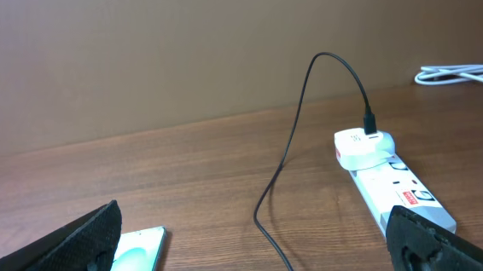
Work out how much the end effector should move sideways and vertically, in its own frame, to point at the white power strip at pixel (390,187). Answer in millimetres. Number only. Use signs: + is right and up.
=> 153, -131
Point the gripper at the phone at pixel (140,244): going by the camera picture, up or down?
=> down
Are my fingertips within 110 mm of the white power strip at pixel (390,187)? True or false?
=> false
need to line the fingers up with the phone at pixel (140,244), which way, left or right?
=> left
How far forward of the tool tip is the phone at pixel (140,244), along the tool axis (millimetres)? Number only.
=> 170
